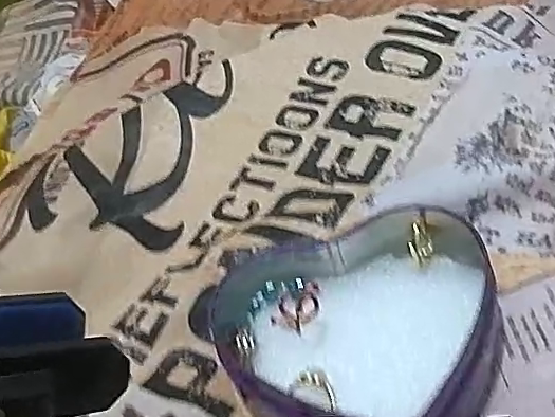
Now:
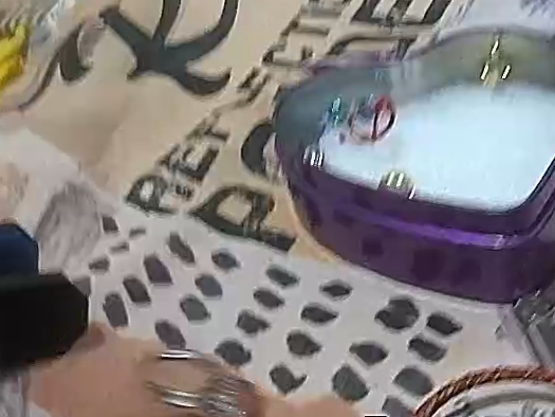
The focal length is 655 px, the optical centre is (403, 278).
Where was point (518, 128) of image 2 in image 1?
[434, 312]
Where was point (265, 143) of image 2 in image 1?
[211, 308]
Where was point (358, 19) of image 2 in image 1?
[303, 172]
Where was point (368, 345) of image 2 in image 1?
out of view
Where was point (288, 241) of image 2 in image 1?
[227, 410]
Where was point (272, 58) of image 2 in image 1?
[221, 212]
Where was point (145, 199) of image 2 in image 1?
hidden
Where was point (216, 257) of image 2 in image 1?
out of view
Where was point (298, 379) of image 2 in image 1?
out of view
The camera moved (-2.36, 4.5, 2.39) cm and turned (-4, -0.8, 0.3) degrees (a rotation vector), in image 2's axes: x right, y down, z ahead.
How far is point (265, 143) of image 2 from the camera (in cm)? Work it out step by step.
In image 1: (211, 308)
Lens distortion: too large to triangulate
Depth ~ 23.8 cm
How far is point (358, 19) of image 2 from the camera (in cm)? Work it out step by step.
In image 1: (303, 172)
Lens distortion: too large to triangulate
Depth ~ 28.0 cm
